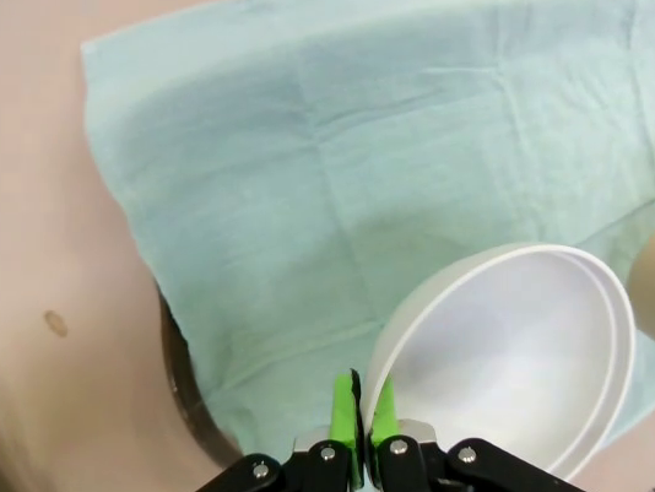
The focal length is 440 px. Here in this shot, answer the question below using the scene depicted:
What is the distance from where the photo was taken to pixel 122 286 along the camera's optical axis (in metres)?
0.20

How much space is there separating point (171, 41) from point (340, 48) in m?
0.08

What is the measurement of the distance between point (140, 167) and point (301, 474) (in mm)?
148

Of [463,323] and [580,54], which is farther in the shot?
[580,54]

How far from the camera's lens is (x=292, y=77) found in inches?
7.67

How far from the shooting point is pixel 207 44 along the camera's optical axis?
18.3 cm

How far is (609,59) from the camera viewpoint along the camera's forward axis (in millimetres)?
244

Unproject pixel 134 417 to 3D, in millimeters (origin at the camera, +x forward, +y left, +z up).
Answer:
(214, 105, -93)

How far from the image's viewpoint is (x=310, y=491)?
8.8 cm

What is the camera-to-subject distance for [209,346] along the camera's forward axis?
0.21m

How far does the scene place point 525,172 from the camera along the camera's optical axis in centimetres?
23.7

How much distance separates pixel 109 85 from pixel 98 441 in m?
0.19

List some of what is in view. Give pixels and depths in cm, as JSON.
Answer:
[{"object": "white bowl", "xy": [520, 355], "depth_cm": 16.9}]

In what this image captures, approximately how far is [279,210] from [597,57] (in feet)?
0.77

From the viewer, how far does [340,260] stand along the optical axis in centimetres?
21.7

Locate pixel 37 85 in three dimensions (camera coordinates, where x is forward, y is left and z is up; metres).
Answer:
(0.174, 0.141, 0.077)
